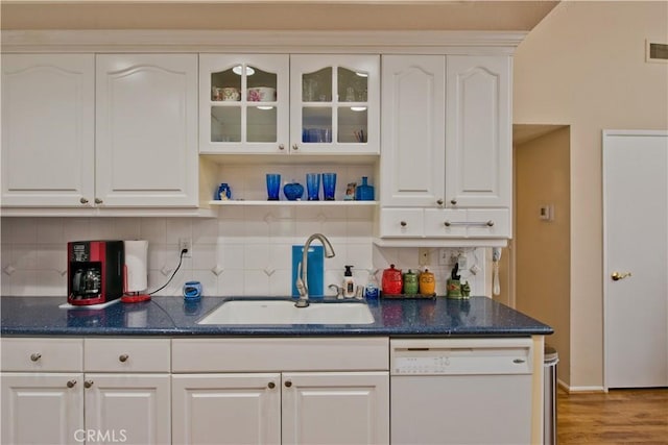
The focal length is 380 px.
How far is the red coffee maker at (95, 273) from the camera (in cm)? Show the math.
Opposite edges: (95, 240), (95, 304)
Actual size ≈ 32.2 cm
Size in pixels = 304 - 240 = 64 px
Depth = focal length × actual size / size in pixels = 380 × 32.2 / 64 = 191.2 cm
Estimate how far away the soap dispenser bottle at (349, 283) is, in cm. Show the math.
Opposite edges: (347, 264), (349, 298)
Actual size ≈ 18.9 cm
Size in pixels = √((349 - 347)² + (298 - 264)²) = 34 px
Depth = focal length × actual size / size in pixels = 380 × 18.9 / 34 = 211.2 cm
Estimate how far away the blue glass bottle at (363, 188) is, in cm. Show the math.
Opposite edges: (364, 176), (364, 201)
Actual size ≈ 13.8 cm
Size in pixels = 201 - 176 = 25 px
Depth = focal length × actual size / size in pixels = 380 × 13.8 / 25 = 209.8 cm
